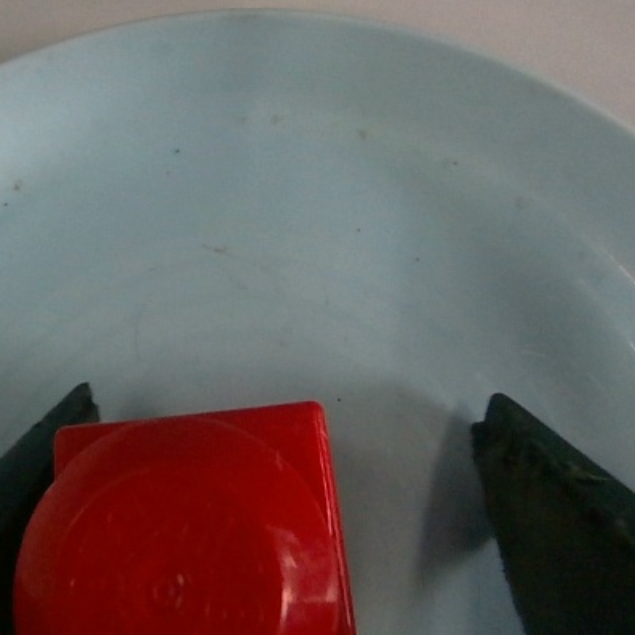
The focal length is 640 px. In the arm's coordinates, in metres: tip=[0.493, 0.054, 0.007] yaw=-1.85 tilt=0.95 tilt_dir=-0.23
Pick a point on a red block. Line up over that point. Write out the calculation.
Red block: pixel (184, 531)
Going straight down, the gripper lands at: (286, 413)
Gap right in the image ≈ -0.010 m
Gap up in the image ≈ -0.020 m
Image right, in the arm's axes = (cos(yaw), sin(yaw)) = (cos(-1.85), sin(-1.85)) = (-0.276, -0.961)
Image up, in the arm's axes = (-sin(yaw), cos(yaw)) = (0.961, -0.276)
Move = gap right * image right + gap up * image up = -0.010 * (-0.276, -0.961) + (-0.020) * (0.961, -0.276) = (-0.016, 0.015) m
Goal = tip + move = (0.493, 0.054) + (-0.016, 0.015) = (0.477, 0.069) m
Length of the move = sqrt((-0.016)^2 + 0.015^2) = 0.022 m
Lined up before moving (within 0.02 m)? 0.022 >= 0.02, so no
